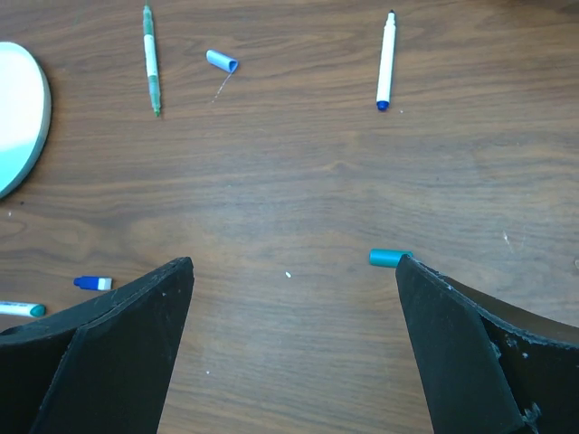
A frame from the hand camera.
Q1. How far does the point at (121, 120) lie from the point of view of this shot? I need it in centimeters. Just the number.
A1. 37.4

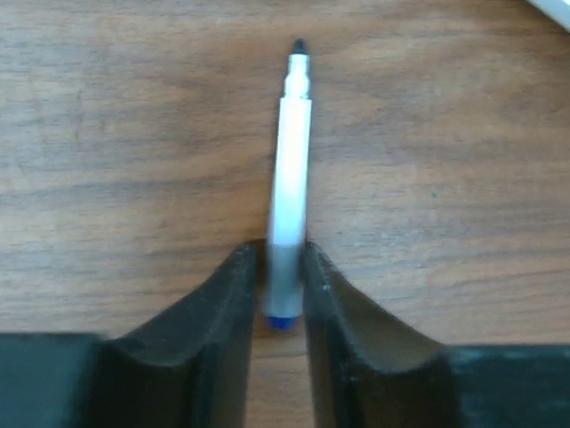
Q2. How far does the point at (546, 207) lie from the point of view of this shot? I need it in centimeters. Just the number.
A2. 16.2

